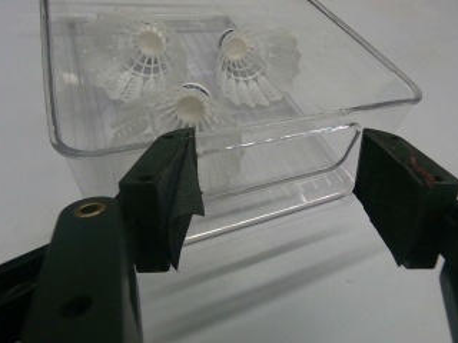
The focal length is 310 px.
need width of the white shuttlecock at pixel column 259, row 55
6.4 cm
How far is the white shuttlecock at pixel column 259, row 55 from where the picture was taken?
24.5 cm
